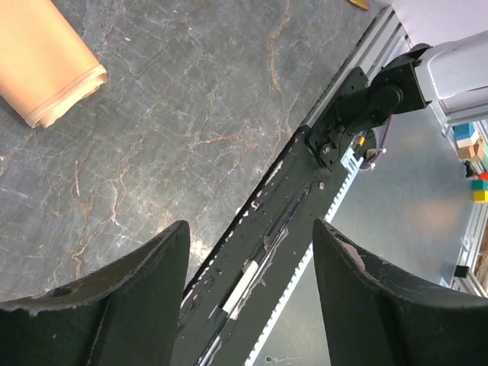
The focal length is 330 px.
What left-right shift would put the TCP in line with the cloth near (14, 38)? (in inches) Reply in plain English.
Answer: About 7.6 inches to the left.
